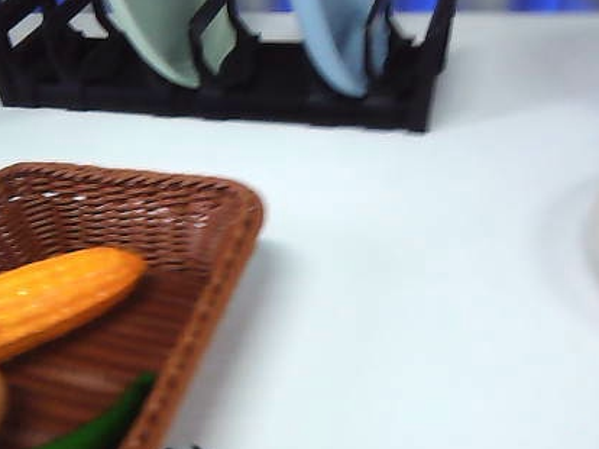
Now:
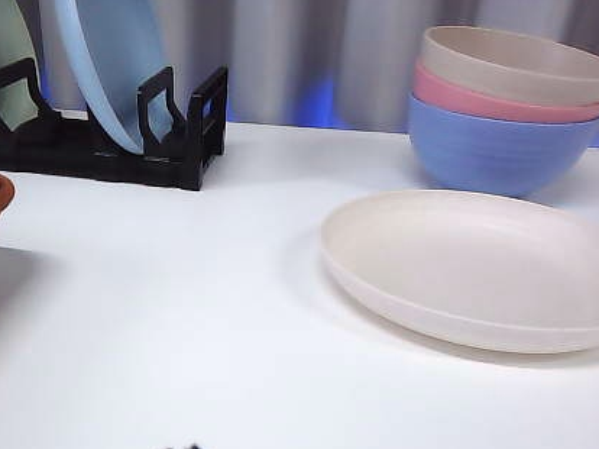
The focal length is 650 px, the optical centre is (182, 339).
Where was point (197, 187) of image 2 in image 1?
[425, 128]
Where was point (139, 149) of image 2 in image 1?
[362, 91]
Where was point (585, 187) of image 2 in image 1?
out of view
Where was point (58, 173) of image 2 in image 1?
[268, 118]
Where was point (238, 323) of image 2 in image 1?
[502, 334]
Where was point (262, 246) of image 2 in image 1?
[514, 216]
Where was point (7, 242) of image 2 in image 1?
hidden
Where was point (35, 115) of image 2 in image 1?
[233, 43]
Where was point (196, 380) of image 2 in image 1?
[468, 414]
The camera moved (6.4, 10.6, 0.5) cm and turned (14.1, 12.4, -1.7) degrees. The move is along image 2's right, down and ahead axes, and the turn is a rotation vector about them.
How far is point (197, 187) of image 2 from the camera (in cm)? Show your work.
Match in image 1: (425, 128)
Lens distortion: small
Without the rotation = (425, 128) rotated by (-14.1, -12.4, 1.7) degrees = (270, 306)
Parallax in y = 306 − 187 = 119 px
Pixels from centre = 306 − 339 = -33 px
Depth = (focal length × move down − pixels from centre × move ahead) ÷ parallax = (650 × 10.6 − (-33) × 0.5) ÷ 119 = (6890 − (-16.5)) ÷ 119 = 6906.5 ÷ 119 = 58.0 cm
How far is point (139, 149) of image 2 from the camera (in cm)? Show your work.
Match in image 1: (362, 91)
Lens distortion: small
Without the rotation = (362, 91) rotated by (-14.1, -12.4, 1.7) degrees = (215, 270)
Parallax in y = 270 − 149 = 121 px
Pixels from centre = 270 − 339 = -69 px
Depth = (focal length × move down − pixels from centre × move ahead) ÷ parallax = (650 × 10.6 − (-69) × 0.5) ÷ 121 = (6890 − (-34.5)) ÷ 121 = 6924.5 ÷ 121 = 57.2 cm
